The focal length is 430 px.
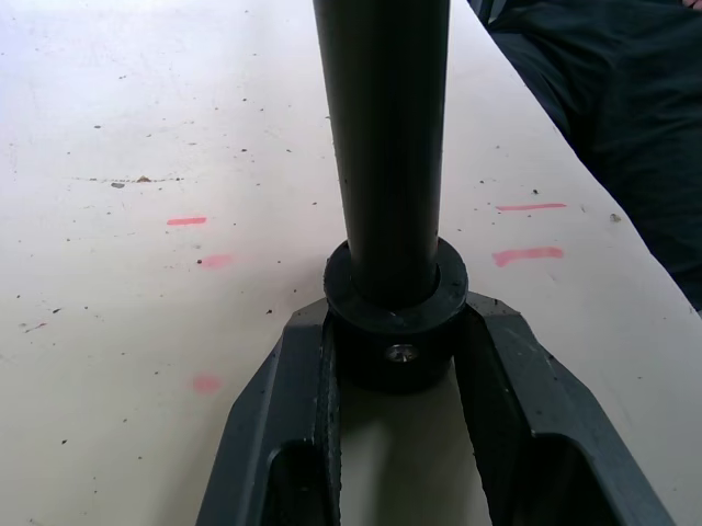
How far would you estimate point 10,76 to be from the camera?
7.31 inches

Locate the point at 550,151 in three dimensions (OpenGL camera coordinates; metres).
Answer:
(0.074, 0.040, -0.158)

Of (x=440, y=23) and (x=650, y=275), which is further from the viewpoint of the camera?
(x=650, y=275)

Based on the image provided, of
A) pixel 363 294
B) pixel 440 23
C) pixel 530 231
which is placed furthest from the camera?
pixel 530 231

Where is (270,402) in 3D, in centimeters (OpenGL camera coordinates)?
(-1.2, -2.1, -6.3)

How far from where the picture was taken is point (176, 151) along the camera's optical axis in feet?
0.497

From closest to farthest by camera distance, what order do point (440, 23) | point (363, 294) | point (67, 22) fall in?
point (440, 23), point (363, 294), point (67, 22)

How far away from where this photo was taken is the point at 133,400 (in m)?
0.092

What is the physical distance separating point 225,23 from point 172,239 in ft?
0.502

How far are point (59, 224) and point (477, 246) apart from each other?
4.90 inches

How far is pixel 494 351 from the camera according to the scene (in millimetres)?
69

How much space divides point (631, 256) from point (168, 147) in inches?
6.14

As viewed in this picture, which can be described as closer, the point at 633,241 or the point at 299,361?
the point at 299,361

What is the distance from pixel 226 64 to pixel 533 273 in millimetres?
161

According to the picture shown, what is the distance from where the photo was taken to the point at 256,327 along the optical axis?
105 mm

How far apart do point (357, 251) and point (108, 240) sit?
3.36 inches

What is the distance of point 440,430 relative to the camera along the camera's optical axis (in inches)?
3.47

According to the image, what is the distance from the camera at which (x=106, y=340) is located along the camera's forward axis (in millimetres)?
102

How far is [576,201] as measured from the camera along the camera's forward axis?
0.140 meters

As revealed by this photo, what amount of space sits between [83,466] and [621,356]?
4.75 inches

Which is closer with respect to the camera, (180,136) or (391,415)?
(391,415)

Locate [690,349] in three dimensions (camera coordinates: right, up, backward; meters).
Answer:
(0.084, -0.022, -0.104)

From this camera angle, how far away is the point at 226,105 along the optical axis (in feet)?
0.565
